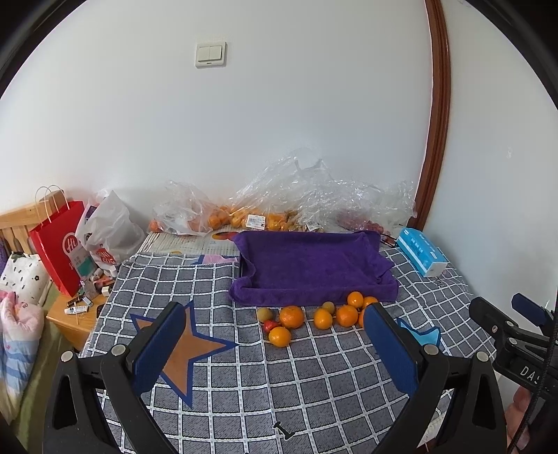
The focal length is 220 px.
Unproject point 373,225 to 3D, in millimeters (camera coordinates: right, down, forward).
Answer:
(310, -56, 628)

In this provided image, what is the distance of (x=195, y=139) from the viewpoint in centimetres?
54.7

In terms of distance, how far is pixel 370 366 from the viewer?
0.271 metres

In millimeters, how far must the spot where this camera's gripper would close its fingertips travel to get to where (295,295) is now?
252

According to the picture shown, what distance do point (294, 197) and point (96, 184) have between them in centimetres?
71.2

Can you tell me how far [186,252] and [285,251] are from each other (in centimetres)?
24.5

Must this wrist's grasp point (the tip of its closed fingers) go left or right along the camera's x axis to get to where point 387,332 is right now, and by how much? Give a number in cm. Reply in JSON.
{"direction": "right", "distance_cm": 5.1}

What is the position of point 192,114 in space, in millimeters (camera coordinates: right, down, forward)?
(-240, -371, 505)

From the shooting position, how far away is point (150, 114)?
479 millimetres

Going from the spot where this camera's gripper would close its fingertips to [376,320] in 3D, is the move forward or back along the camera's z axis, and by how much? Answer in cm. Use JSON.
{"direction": "back", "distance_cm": 3.7}

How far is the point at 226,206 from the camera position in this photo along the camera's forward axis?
0.632 m

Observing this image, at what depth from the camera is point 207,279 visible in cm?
42.2

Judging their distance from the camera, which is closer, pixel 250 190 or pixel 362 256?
pixel 362 256

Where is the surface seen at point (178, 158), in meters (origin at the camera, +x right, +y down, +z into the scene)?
(-0.293, -0.257, 0.568)

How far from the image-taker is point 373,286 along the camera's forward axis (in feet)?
1.275

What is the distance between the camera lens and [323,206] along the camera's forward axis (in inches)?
22.61

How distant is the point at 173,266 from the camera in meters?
0.443

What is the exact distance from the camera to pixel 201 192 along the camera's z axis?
50.8 centimetres

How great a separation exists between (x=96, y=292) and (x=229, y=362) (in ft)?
1.933

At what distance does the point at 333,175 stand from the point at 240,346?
56.8cm

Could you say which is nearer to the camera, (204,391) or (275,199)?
(204,391)

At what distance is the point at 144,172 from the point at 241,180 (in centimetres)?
32.6

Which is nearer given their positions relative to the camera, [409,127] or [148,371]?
[148,371]

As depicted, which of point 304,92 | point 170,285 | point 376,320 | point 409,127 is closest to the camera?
point 376,320

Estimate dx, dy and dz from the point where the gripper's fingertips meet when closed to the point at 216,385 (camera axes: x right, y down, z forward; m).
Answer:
(-0.081, 0.161, 0.110)

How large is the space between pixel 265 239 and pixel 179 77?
539 millimetres

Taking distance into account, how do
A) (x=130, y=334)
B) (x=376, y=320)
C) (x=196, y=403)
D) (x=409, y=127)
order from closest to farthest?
1. (x=376, y=320)
2. (x=196, y=403)
3. (x=130, y=334)
4. (x=409, y=127)
